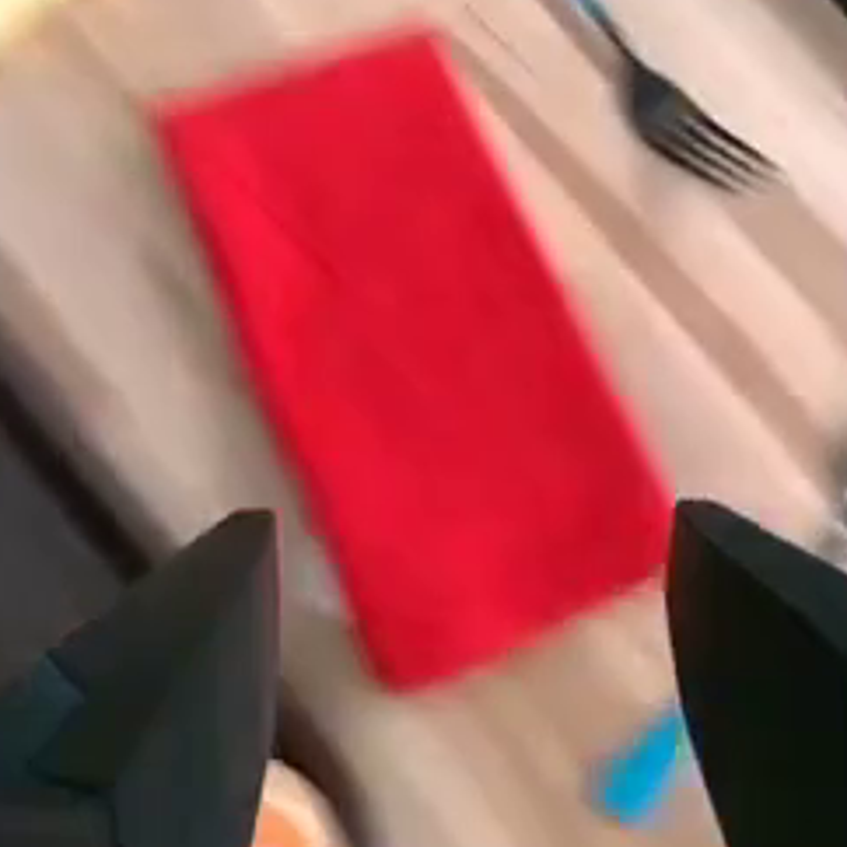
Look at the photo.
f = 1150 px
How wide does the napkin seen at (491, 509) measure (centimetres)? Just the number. 11.4
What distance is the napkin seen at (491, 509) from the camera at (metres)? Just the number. 0.394
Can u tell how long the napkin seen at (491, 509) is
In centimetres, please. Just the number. 22.3
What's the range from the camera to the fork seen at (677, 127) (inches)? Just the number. 17.2
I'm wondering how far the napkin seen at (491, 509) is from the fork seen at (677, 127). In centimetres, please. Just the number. 16.5
